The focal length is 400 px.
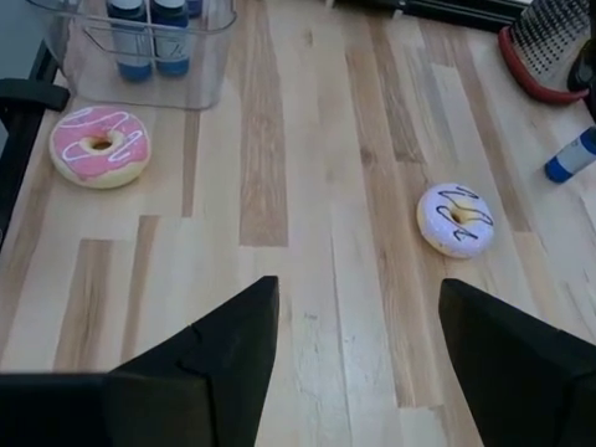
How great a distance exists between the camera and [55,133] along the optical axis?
360 millimetres

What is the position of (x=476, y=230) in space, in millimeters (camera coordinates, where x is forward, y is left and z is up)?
(403, -184, -7)

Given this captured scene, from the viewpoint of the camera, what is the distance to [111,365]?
309 millimetres

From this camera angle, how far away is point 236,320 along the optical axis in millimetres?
78

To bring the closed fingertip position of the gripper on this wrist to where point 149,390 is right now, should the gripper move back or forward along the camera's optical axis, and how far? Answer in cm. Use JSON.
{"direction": "back", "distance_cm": 6.4}

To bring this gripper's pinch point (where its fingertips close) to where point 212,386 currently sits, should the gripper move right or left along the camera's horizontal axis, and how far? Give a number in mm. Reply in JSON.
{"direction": "left", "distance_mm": 30}

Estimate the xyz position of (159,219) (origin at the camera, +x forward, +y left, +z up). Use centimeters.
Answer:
(37.3, 12.5, 0.4)

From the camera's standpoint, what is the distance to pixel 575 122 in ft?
1.903

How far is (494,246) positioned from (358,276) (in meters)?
0.173

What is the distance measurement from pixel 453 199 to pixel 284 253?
19.0 cm

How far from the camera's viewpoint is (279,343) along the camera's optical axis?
34.1 centimetres

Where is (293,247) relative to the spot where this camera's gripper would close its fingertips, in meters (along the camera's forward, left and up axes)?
(0.278, 0.021, -0.004)

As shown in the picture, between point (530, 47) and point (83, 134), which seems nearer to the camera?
point (83, 134)

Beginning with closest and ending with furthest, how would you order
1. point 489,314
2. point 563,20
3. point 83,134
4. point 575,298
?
1. point 489,314
2. point 83,134
3. point 575,298
4. point 563,20

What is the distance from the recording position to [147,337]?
32.3 cm

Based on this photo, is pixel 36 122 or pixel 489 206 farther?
pixel 489 206

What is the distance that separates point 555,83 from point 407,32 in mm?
229

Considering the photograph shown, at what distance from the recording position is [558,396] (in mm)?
58

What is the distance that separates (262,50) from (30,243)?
33.6 centimetres

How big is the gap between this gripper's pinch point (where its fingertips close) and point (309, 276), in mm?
269

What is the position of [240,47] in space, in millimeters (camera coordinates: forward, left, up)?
(501, 70, 217)

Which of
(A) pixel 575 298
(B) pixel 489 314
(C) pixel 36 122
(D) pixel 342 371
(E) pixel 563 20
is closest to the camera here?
(B) pixel 489 314

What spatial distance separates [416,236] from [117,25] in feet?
1.102

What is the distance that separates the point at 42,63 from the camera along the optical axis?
428 mm

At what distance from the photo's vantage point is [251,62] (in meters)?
0.493

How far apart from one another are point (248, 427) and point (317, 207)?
339mm

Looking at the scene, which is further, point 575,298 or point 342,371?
point 575,298
